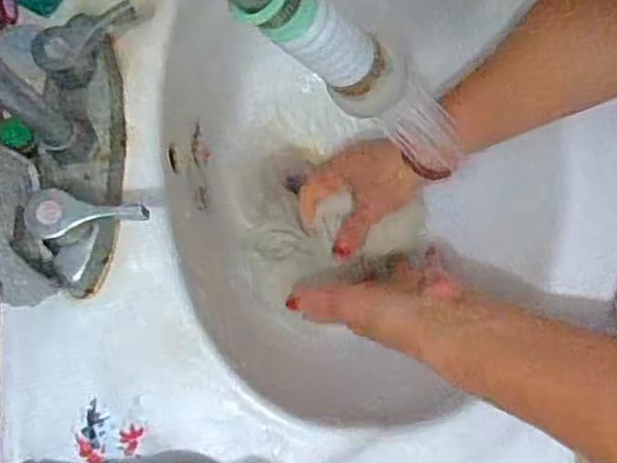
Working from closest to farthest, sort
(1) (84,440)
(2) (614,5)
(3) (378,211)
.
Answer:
(2) (614,5), (1) (84,440), (3) (378,211)

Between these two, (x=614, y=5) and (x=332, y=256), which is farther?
(x=332, y=256)

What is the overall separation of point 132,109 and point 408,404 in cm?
26.5

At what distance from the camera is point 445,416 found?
436 millimetres

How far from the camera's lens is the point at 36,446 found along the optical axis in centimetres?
41.8

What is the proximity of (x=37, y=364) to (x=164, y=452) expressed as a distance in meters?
0.094

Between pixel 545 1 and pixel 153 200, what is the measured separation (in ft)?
0.903

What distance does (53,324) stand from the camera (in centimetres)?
43.0

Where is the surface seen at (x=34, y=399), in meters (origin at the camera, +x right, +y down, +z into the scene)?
(-0.163, 0.100, 0.424)

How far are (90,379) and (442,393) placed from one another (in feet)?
0.731

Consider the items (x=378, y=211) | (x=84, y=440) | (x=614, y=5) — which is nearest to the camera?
(x=614, y=5)

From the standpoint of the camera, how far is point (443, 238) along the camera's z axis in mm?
506

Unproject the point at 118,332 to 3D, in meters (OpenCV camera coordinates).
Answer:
(-0.117, 0.062, 0.434)

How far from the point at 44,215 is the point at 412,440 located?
0.847ft

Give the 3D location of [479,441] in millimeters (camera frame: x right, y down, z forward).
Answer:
(108, 132, 428)

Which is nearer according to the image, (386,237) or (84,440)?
(84,440)

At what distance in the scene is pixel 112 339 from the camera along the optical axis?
17.04 inches

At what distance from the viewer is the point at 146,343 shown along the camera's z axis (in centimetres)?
43.5

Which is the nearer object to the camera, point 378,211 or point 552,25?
point 552,25

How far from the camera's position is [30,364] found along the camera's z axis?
1.405 ft

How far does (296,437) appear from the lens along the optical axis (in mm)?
430

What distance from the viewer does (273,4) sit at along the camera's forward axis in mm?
252

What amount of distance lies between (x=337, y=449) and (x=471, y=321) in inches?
4.64
